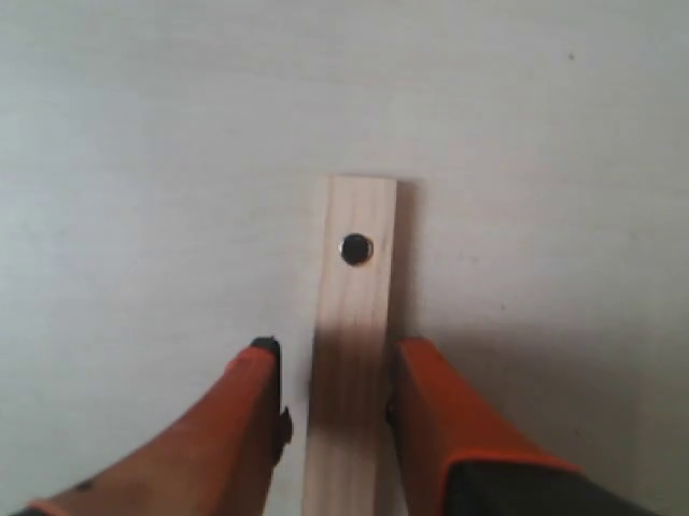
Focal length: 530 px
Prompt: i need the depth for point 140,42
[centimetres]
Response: Approx. 14.0 cm

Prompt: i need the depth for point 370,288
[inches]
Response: Approx. 4.8 in

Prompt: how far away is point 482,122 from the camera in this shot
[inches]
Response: Approx. 5.2 in

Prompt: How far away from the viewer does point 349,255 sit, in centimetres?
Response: Approx. 12.1 cm

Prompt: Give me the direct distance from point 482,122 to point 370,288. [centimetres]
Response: Approx. 5.1 cm

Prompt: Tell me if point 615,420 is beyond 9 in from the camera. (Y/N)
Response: N

